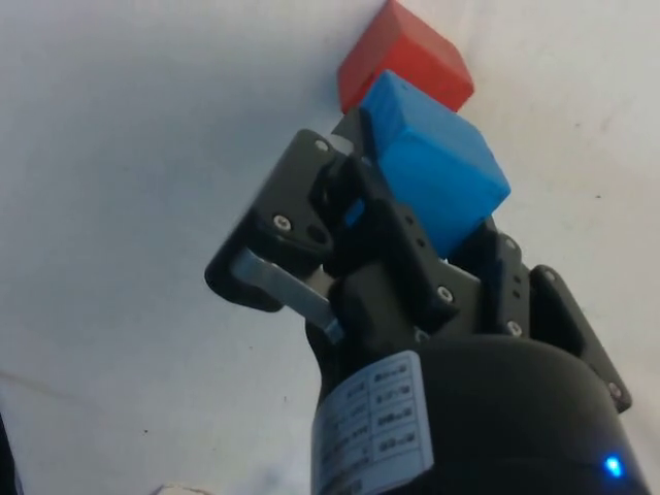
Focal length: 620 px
Give me the depth of the red cube seen at <406, 60>. 30.1 centimetres.
Depth of the surface at <332, 109> from the viewer? 37.1 centimetres.
How much further away from here is the surface at <587, 308> than the surface at <592, 109>? 10.6 centimetres.
Say how far the surface at <332, 109> is from the red cube seen at <406, 60>. 7.9 centimetres.
